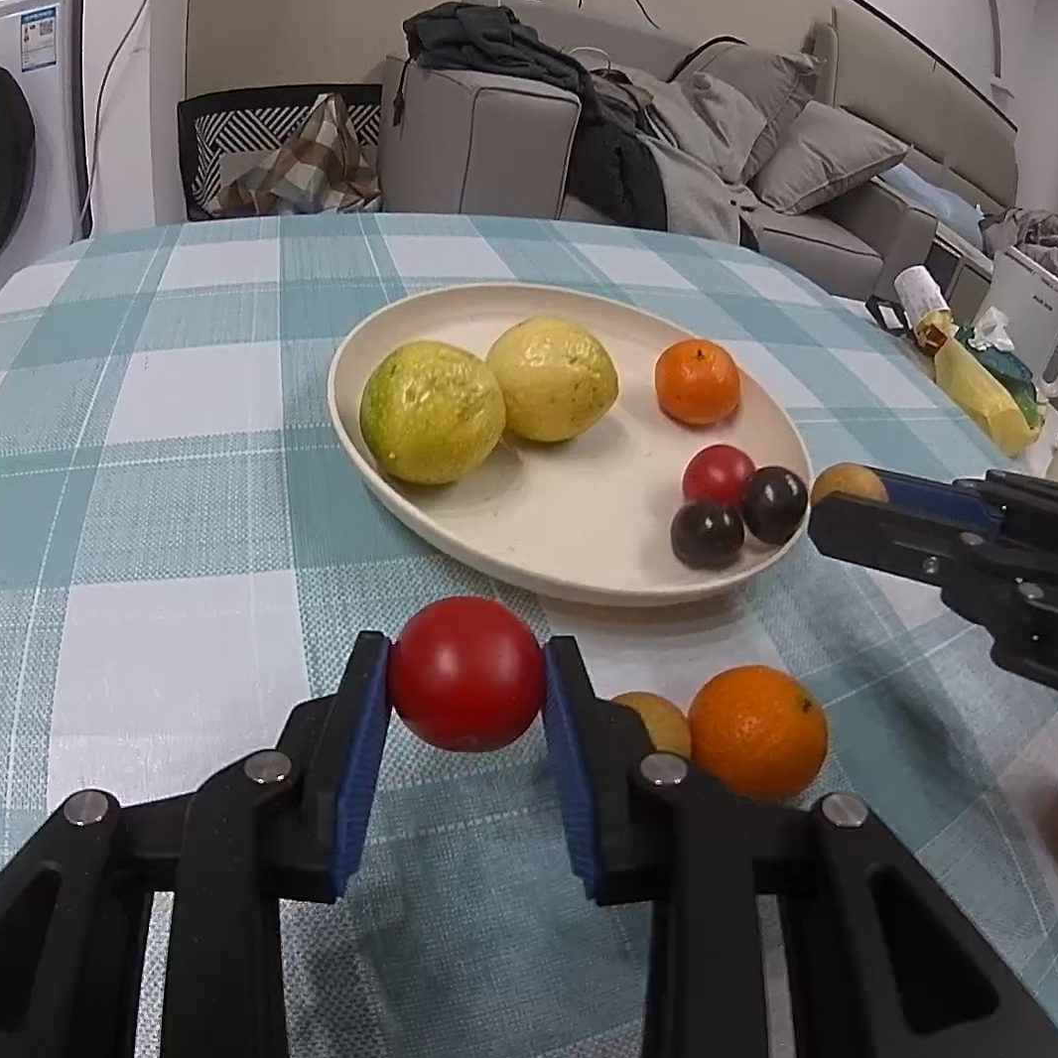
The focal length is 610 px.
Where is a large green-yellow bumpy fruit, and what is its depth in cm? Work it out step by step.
Position in the image: (430, 406)
Edge pixels: (379, 463), (482, 361)
Size in the image = √((482 − 379)² + (463 − 361)²) = 145 px
Physical size ≈ 4.6 cm
Distance = focal length × physical size / size in the image = 610 × 4.6 / 145 = 19.4 cm
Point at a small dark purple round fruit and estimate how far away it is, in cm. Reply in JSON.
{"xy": [706, 531], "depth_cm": 18.9}
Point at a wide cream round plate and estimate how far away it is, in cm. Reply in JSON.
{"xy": [573, 522], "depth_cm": 21.2}
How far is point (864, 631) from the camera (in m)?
0.193
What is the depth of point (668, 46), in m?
1.262
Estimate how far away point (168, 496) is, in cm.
19.9
